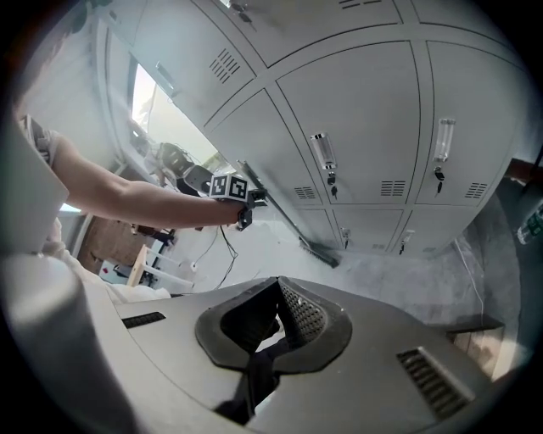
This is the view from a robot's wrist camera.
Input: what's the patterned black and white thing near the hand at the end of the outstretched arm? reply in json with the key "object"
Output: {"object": "cube with black and white square markers"}
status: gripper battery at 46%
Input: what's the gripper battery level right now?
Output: the gripper battery is at 46%.
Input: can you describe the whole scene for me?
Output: it's a wide, distorted view of an indoor space with light grey metal lockers filling much of the top and right, some with keys hanging from their locks. a bare arm stretches in from the left, with a cube covered in black and white markers by the hand. a grey gripper body with a dark opening takes up the bottom, and there's a pale floor and a bright window behind.
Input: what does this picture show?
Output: a fisheye view of a room where someone's arm reaches out beside a bank of pale metal lockers, with part of a gripper in the foreground.
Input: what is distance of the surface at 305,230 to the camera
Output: About 0.738 m from the camera.
